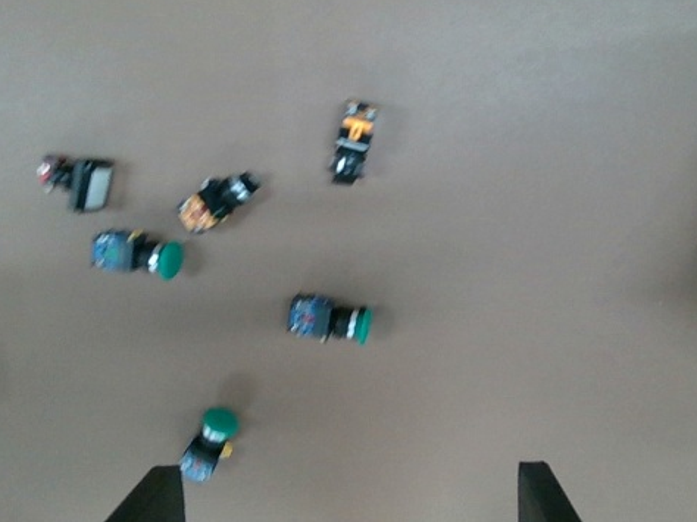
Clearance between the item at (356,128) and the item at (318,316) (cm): 11.3 cm
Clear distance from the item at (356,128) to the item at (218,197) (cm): 7.0 cm
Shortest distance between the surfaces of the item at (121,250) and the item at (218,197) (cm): 1.9 cm
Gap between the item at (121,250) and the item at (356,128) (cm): 16.3 cm
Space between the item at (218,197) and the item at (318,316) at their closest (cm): 10.1 cm
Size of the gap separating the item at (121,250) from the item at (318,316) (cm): 11.2 cm
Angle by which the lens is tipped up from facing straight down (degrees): 15°
